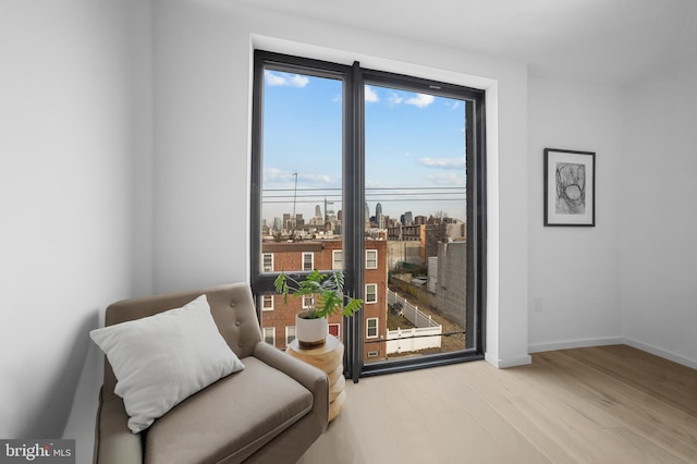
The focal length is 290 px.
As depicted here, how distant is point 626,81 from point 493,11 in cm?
197

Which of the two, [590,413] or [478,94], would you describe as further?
[478,94]

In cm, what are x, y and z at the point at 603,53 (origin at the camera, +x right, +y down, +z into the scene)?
(208, -145, 237)

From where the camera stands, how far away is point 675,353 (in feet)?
8.27

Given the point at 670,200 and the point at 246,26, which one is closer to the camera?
the point at 246,26

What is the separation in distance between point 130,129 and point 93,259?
0.79 meters

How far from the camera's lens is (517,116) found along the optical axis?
2.44 m

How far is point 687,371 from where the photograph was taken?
233 centimetres

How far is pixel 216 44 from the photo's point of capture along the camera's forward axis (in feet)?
5.93

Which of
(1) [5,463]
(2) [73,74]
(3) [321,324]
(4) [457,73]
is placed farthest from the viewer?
(4) [457,73]

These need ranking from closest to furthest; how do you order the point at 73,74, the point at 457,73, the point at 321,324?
1. the point at 73,74
2. the point at 321,324
3. the point at 457,73

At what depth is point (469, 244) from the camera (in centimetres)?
259

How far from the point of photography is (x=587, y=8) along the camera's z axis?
186 cm

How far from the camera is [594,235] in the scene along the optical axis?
9.42ft

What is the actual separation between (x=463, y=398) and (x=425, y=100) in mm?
2272

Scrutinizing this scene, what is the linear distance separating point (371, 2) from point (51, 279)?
7.08 ft

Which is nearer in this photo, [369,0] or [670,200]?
[369,0]

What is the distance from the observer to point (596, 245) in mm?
2879

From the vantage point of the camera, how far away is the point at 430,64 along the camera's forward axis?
2.23 metres

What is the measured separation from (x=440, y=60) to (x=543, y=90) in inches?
48.0

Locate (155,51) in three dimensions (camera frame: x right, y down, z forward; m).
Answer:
(-1.15, -1.08, 1.74)

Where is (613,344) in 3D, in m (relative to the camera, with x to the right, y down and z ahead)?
(2.64, 1.12, 2.90)

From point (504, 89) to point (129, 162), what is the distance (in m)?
2.76
